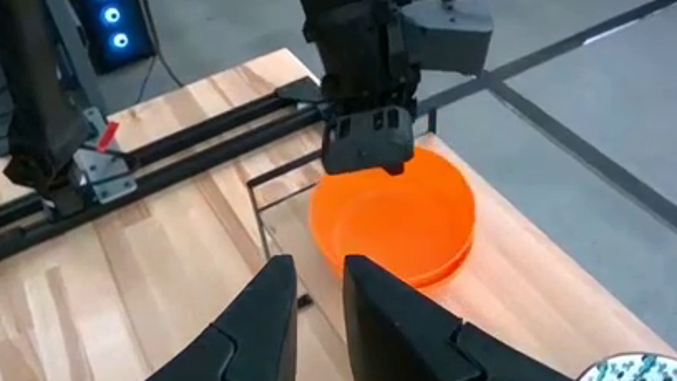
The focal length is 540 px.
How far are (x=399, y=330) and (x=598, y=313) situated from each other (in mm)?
405

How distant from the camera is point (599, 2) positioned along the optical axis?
2.707 meters

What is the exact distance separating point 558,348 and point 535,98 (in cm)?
199.6

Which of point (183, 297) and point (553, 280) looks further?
point (183, 297)

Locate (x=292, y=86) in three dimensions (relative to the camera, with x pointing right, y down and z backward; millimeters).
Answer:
(-71, -156, -813)

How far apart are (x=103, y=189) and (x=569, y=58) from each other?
88.19 inches

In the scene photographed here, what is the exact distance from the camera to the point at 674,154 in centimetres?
203.7

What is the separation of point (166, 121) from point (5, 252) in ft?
0.938

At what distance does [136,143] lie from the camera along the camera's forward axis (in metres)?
0.752

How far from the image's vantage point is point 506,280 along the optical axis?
446mm

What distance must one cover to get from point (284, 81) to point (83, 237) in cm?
38.2

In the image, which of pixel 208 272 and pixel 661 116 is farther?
pixel 661 116

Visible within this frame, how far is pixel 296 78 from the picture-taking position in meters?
0.850

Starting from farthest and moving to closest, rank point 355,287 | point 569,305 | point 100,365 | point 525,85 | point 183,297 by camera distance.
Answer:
1. point 525,85
2. point 183,297
3. point 100,365
4. point 569,305
5. point 355,287

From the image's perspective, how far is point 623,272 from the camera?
171.3 centimetres

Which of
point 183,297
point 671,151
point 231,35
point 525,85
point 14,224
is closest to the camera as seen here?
point 183,297

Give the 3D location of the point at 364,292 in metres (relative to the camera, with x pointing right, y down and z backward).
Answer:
(0.004, 0.017, -0.088)

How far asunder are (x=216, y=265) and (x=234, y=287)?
3.9 centimetres

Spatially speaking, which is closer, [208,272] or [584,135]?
[208,272]

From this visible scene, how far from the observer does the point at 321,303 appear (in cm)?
43.1

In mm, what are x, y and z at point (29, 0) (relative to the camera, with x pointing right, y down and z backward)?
(-261, -161, -428)

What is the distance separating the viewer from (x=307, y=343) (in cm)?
56.2

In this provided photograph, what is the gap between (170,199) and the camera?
27.18 inches
